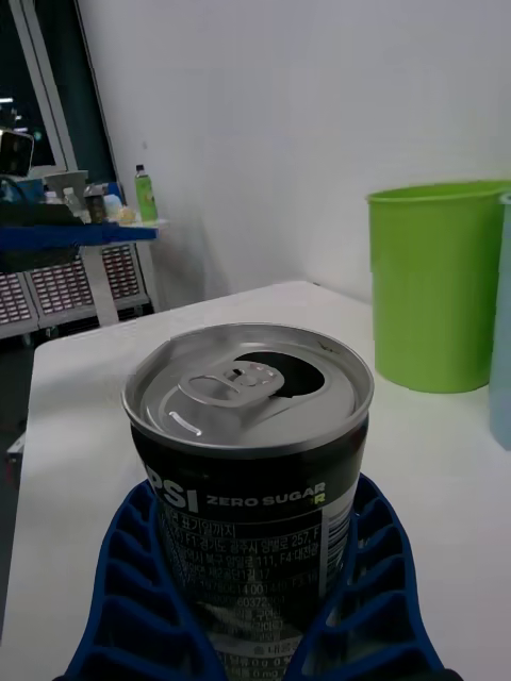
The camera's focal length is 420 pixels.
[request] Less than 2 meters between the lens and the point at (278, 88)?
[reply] yes
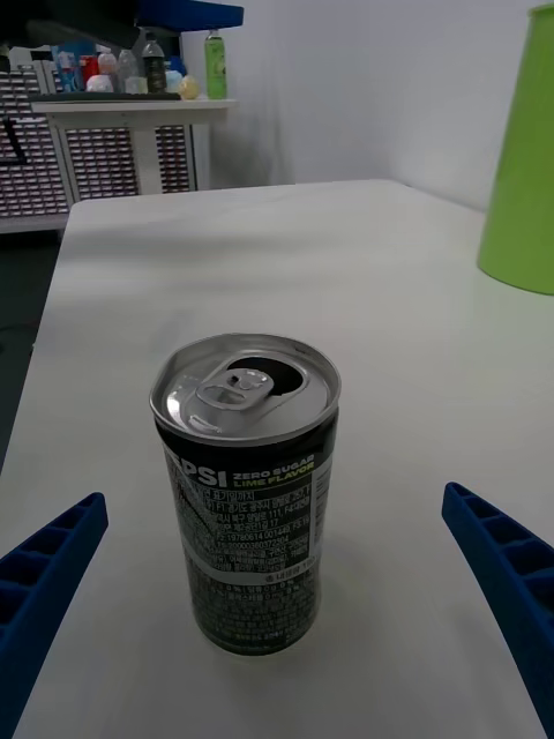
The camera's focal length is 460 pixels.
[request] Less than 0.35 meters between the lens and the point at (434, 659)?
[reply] yes
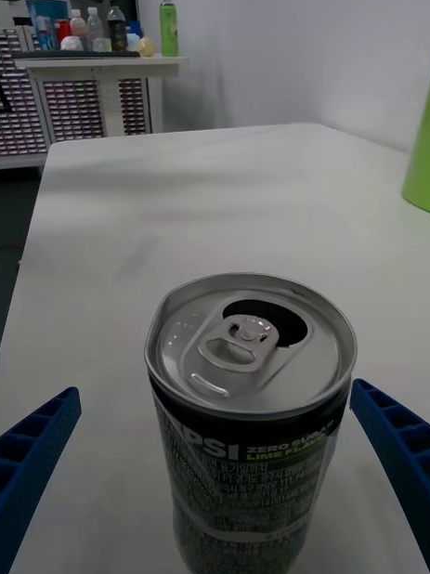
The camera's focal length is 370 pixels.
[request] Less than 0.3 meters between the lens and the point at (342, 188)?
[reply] no
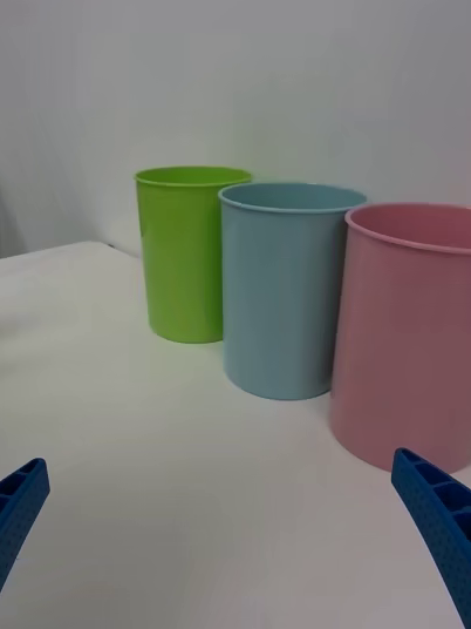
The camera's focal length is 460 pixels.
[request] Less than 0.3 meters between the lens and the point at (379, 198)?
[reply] no
